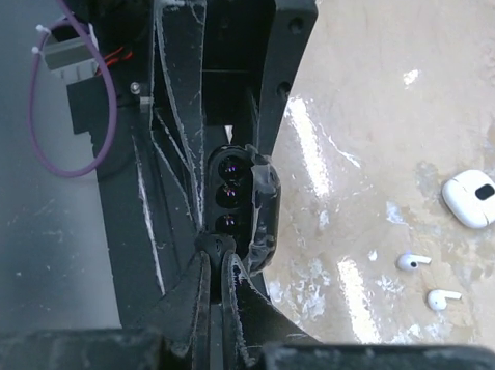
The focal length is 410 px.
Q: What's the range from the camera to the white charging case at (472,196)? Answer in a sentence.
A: The scene depth at the white charging case at (472,196) is 376 millimeters.
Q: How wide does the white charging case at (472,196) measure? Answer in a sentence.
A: In reality, the white charging case at (472,196) is 45 millimeters wide.
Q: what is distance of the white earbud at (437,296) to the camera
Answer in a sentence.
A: The distance from the camera to the white earbud at (437,296) is 371 millimeters.
